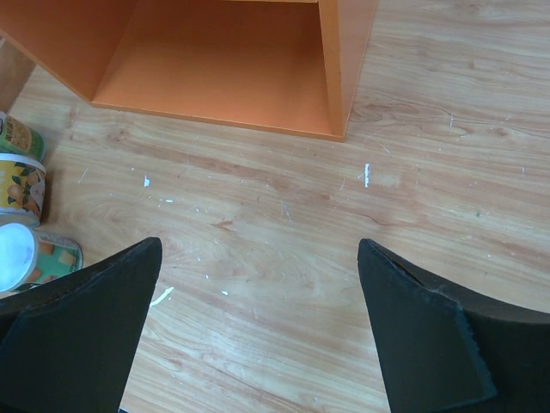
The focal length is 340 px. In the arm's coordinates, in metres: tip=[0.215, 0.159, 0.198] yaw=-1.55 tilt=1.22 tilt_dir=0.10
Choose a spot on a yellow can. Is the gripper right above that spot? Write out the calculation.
Yellow can: pixel (21, 172)
Where the gripper would land: (307, 289)
Offset right in the image: about -0.321 m
Offset up in the image: about 0.132 m
Image right, in the arm's axes = (cos(yaw), sin(yaw)) = (cos(-1.55), sin(-1.55)) = (0.021, -1.000)
Image up, in the arm's axes = (-sin(yaw), cos(yaw)) = (1.000, 0.021)
Move = offset right * image right + offset up * image up = -0.321 * (0.021, -1.000) + 0.132 * (1.000, 0.021) = (0.125, 0.324) m
Target = tip + move = (0.215, 0.159) + (0.125, 0.324) = (0.340, 0.483) m
Distance to move = sqrt(0.125^2 + 0.324^2) = 0.347 m
Lined up (within 0.02 m)? 0.347 >= 0.02, so no
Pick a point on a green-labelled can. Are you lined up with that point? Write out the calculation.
Green-labelled can: pixel (20, 139)
Where the gripper would land: (307, 289)
Offset right in the image: about -0.349 m
Offset up in the image: about 0.183 m
Image right, in the arm's axes = (cos(yaw), sin(yaw)) = (cos(-1.55), sin(-1.55)) = (0.021, -1.000)
Image up, in the arm's axes = (-sin(yaw), cos(yaw)) = (1.000, 0.021)
Move = offset right * image right + offset up * image up = -0.349 * (0.021, -1.000) + 0.183 * (1.000, 0.021) = (0.176, 0.353) m
Target = tip + move = (0.215, 0.159) + (0.176, 0.353) = (0.391, 0.512) m
Distance to move = sqrt(0.176^2 + 0.353^2) = 0.394 m
Lined up (within 0.02 m)? 0.394 >= 0.02, so no
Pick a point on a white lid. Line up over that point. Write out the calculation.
White lid: pixel (18, 243)
Where the gripper would land: (307, 289)
Offset right in the image: about -0.276 m
Offset up in the image: about 0.042 m
Image right, in the arm's axes = (cos(yaw), sin(yaw)) = (cos(-1.55), sin(-1.55)) = (0.021, -1.000)
Image up, in the arm's axes = (-sin(yaw), cos(yaw)) = (1.000, 0.021)
Move = offset right * image right + offset up * image up = -0.276 * (0.021, -1.000) + 0.042 * (1.000, 0.021) = (0.036, 0.277) m
Target = tip + move = (0.215, 0.159) + (0.036, 0.277) = (0.251, 0.436) m
Distance to move = sqrt(0.036^2 + 0.277^2) = 0.279 m
Lined up already (within 0.02 m)? 0.279 >= 0.02, so no
